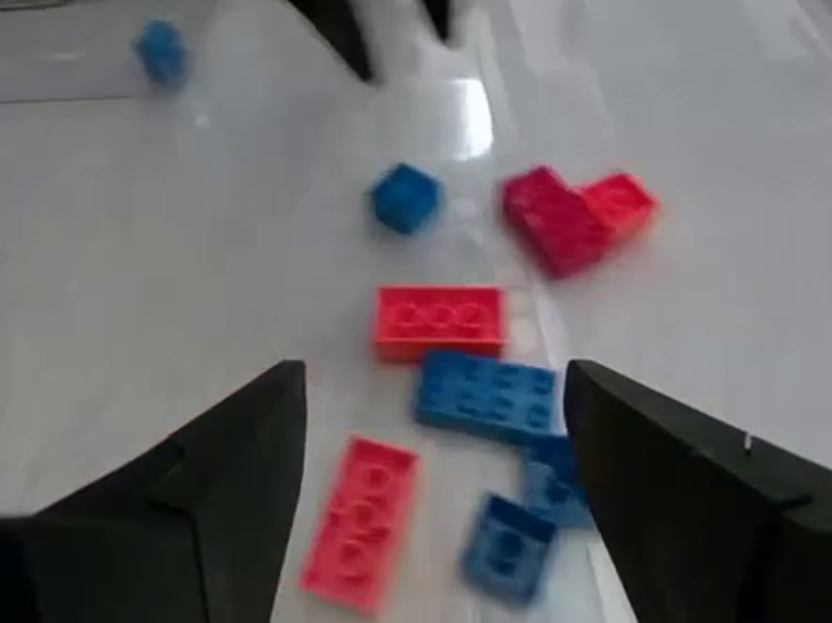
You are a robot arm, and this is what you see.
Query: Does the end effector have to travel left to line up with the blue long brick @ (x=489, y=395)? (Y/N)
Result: N
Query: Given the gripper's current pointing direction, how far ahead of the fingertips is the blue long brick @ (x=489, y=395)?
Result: 0.148 m ahead.
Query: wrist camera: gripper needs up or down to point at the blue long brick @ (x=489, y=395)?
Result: The answer is down.
